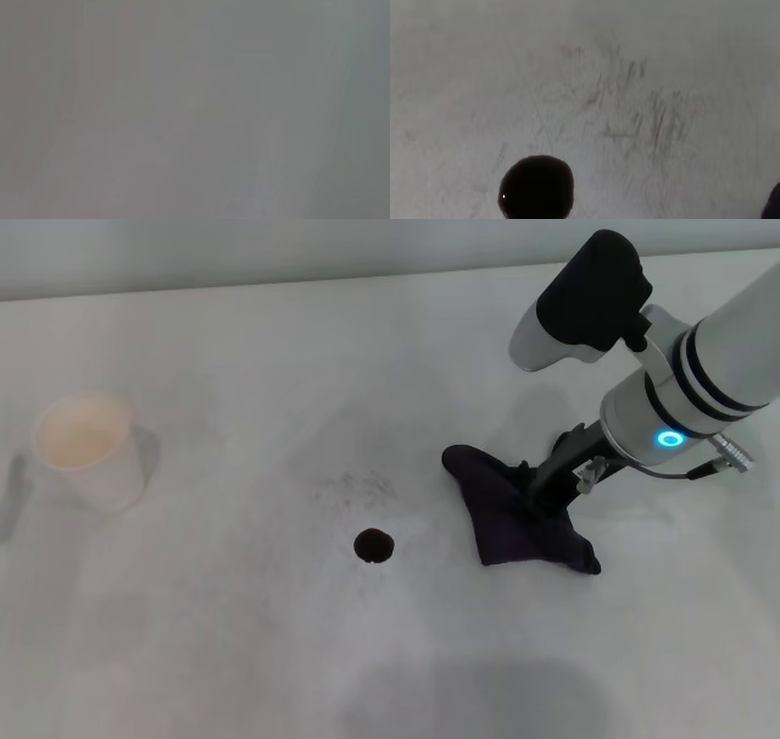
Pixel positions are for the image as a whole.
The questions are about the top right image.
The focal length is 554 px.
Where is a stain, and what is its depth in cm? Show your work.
Location: (538, 193)
Edge pixels: (498, 193), (573, 193)
Size in pixels = 573 - 498 = 75 px
True size ≈ 3.0 cm
Depth = focal length · true size / size in pixels = 554 · 3.0 / 75 = 22.2 cm
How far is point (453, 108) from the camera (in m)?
0.24
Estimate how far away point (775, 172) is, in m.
0.23
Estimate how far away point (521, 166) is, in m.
0.23
